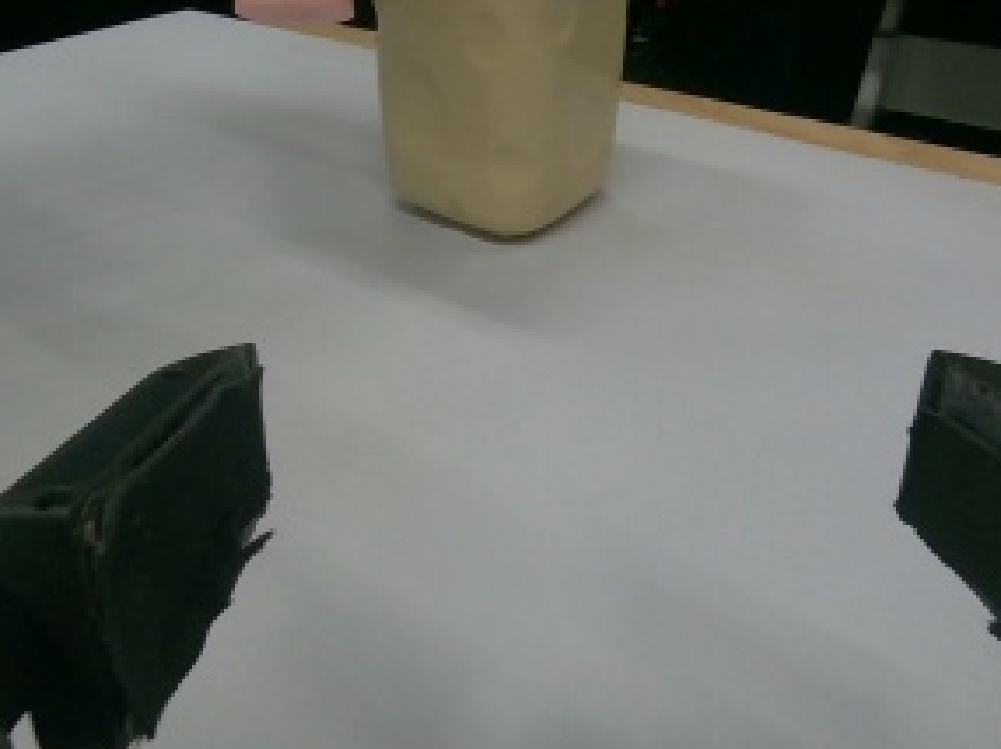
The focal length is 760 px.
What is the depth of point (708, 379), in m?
0.25
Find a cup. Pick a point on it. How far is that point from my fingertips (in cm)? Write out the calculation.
Where the fingertips would meet: pixel (566, 390), depth: about 11.2 cm
Cup: pixel (498, 1), depth: about 25.9 cm
Ahead = object depth - fingertip depth = 25.9 - 11.2 = 14.7 cm
Right of the fingertips: about -1.1 cm
Down from the fingertips: about -12.4 cm
Distance = sqrt(ahead^2 + right^2 + down^2) = sqrt(14.7^2 + (-1.1)^2 + (-12.4)^2) = 19.3 cm
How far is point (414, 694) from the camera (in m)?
0.16
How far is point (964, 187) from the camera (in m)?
0.37
